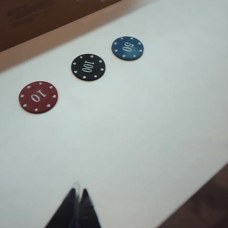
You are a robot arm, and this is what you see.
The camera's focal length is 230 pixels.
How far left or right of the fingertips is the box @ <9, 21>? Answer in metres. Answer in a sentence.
The off-center distance of the box @ <9, 21> from the gripper centerline is 0.091 m to the left.
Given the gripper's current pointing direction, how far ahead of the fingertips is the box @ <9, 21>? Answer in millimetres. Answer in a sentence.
The forward distance from the fingertips along the approach axis to the box @ <9, 21> is 198 mm.
